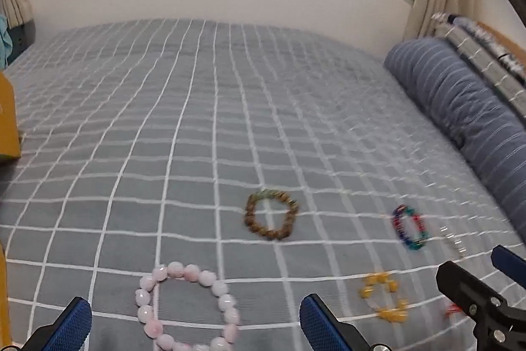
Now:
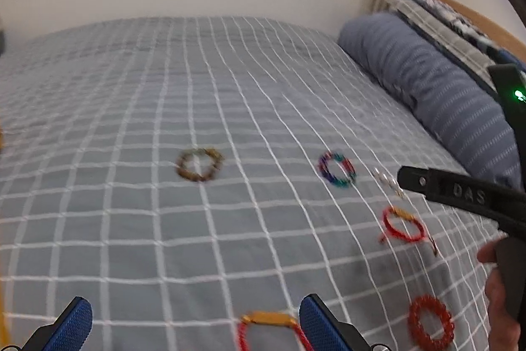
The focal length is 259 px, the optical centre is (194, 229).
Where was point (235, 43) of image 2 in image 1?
[284, 57]
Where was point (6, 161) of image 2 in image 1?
[24, 175]
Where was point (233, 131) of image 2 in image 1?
[302, 169]
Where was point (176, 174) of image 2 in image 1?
[245, 226]
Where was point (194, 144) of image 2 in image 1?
[261, 184]
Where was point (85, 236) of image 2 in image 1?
[128, 307]
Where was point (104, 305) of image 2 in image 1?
out of view
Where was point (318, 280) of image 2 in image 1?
out of view
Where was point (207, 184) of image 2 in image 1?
[282, 244]
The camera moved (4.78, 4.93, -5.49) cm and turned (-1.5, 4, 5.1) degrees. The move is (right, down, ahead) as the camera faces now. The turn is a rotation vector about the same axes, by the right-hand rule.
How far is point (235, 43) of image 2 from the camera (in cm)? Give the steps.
In image 1: (284, 57)
Lens distortion: too large to triangulate
Depth ≈ 67.6 cm
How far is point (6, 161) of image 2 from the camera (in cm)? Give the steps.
In image 1: (24, 175)
Lens distortion: too large to triangulate
Depth ≈ 31.0 cm
